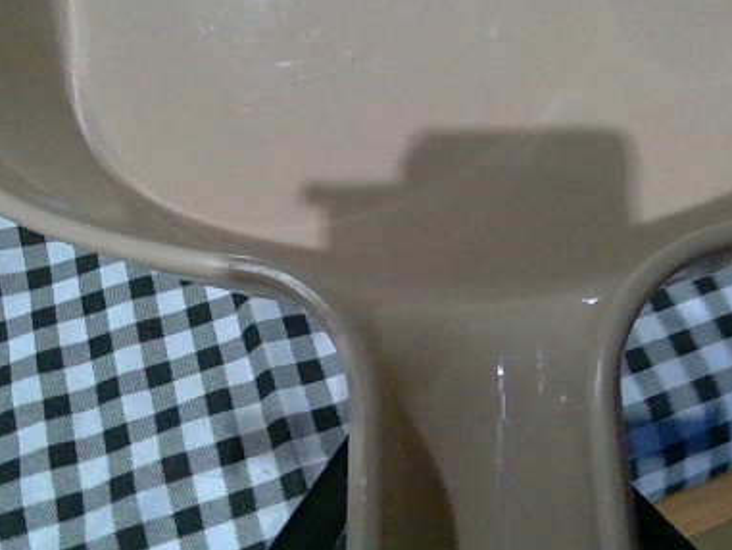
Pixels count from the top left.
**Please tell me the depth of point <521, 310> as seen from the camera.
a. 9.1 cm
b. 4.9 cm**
a

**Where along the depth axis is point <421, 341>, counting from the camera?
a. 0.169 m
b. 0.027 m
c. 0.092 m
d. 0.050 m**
c

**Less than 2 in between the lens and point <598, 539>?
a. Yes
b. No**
b

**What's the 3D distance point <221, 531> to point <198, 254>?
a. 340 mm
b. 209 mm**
b

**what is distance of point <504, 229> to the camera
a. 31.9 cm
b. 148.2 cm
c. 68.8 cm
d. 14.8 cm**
d

